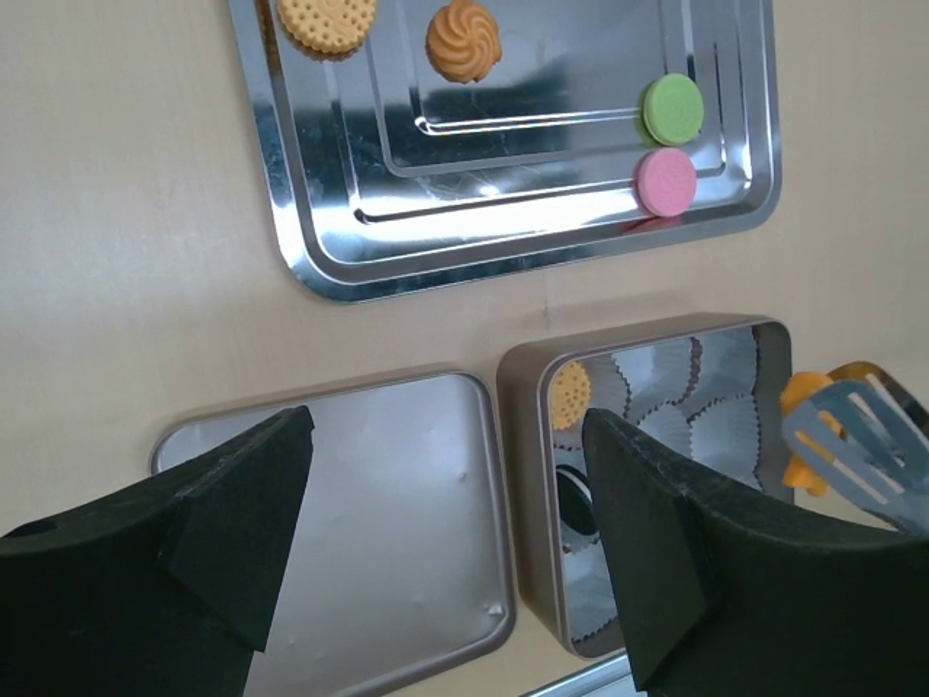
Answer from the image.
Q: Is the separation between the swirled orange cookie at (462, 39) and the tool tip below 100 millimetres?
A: no
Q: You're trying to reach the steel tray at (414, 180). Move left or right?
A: left
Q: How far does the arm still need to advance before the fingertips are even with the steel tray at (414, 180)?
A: about 0.194 metres
